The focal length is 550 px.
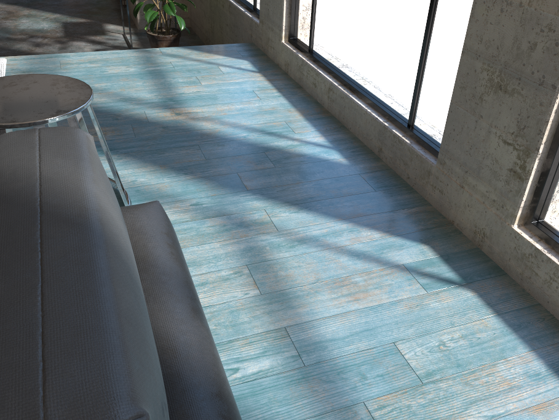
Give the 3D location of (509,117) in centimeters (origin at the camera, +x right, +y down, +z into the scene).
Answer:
(76, -30, 179)

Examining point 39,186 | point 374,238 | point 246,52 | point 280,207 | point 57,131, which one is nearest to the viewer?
point 39,186

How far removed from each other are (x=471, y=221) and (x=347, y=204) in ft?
1.63

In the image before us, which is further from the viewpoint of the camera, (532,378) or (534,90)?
(534,90)

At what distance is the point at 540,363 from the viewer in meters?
1.56

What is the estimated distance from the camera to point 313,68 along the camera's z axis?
320cm

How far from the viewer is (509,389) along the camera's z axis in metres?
1.48

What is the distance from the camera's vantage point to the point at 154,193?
7.41ft

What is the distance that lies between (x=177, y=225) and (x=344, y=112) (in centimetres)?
125

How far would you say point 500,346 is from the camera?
1615 millimetres

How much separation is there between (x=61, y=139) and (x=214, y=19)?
4.32m

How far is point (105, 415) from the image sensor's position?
0.58 metres

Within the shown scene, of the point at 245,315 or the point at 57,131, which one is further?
the point at 245,315

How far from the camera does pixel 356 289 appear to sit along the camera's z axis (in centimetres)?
181

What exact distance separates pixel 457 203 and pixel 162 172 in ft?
4.11

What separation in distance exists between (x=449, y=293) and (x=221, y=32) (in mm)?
3841

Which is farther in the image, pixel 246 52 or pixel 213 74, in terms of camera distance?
pixel 246 52

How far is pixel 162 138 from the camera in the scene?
2.70m

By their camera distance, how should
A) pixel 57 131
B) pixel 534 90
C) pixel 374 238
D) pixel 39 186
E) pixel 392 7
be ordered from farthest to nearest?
pixel 392 7, pixel 374 238, pixel 534 90, pixel 57 131, pixel 39 186

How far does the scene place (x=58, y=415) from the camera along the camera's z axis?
57cm

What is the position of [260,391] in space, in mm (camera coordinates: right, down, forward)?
(-51, 480, 1442)

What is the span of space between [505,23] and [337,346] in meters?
1.15

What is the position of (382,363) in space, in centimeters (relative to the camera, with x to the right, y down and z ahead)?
(29, 44, 154)
